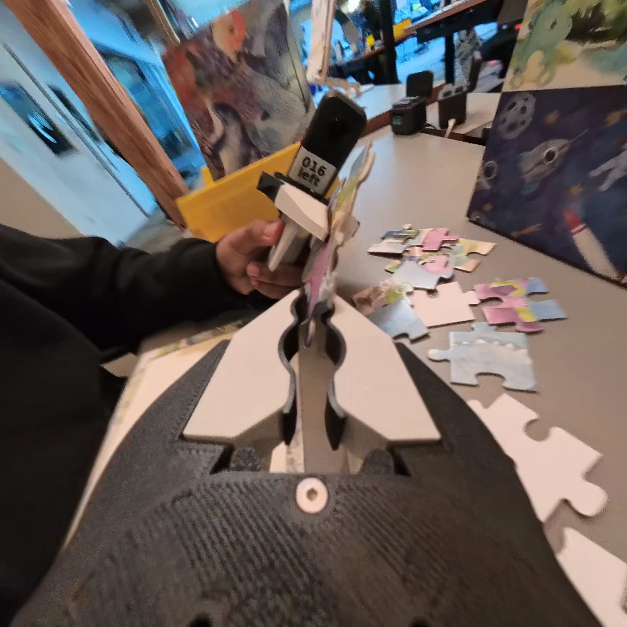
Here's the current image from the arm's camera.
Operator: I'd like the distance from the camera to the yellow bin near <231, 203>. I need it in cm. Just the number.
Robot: 45
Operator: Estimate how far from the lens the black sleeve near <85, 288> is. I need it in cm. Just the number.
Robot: 34
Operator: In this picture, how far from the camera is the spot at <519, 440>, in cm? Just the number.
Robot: 14
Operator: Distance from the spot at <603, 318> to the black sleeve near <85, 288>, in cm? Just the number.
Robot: 52
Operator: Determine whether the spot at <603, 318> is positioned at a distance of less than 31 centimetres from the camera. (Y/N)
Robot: Y.
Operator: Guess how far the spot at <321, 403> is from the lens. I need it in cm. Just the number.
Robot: 21
